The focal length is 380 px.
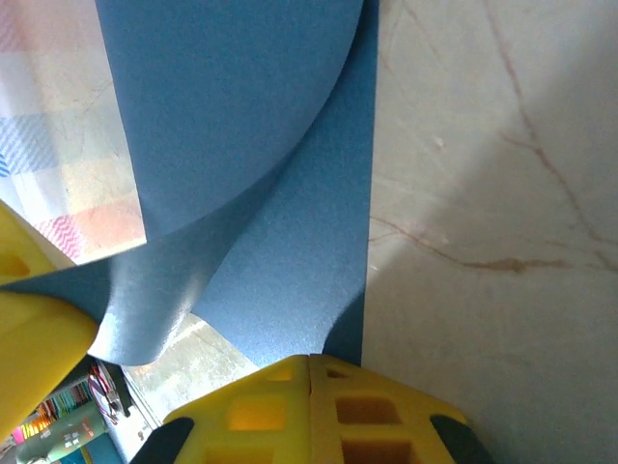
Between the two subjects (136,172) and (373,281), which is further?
(136,172)

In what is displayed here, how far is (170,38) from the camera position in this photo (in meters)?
0.091

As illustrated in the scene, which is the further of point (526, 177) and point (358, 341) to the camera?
point (358, 341)

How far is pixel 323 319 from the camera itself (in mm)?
85

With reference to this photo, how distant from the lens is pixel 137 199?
0.500 ft

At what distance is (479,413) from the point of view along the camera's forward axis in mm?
62

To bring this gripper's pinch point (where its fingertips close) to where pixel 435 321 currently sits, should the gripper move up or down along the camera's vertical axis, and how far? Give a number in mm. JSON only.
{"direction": "up", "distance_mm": 21}

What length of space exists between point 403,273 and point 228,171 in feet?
0.165

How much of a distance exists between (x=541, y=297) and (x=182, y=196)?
0.331ft

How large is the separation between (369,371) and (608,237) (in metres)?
0.052

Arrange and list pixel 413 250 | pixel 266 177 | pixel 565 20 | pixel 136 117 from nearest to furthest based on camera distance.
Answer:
pixel 565 20
pixel 413 250
pixel 266 177
pixel 136 117

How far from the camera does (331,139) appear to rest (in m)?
0.065

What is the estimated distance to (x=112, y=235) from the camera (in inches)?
8.08

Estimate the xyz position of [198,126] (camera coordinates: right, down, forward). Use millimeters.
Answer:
(-27, -27, 96)

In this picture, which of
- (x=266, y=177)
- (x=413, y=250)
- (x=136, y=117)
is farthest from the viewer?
(x=136, y=117)

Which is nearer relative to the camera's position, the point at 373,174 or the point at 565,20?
the point at 565,20

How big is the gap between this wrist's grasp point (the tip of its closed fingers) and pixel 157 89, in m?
0.088

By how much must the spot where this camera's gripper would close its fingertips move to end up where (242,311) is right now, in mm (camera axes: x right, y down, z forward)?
(-20, -12, 20)

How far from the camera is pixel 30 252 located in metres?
0.077

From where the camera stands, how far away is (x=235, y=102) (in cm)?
8.1

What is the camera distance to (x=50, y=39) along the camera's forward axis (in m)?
0.169

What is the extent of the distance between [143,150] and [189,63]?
2.02 inches

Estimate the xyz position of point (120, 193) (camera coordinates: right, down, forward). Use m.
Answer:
(-0.082, -0.018, 0.168)

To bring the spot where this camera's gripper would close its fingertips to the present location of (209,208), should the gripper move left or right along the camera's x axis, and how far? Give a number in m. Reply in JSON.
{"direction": "left", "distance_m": 0.029}

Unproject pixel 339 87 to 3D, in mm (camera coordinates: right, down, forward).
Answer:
(6, -23, 60)

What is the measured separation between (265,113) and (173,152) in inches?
1.93

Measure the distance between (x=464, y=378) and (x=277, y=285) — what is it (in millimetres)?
47
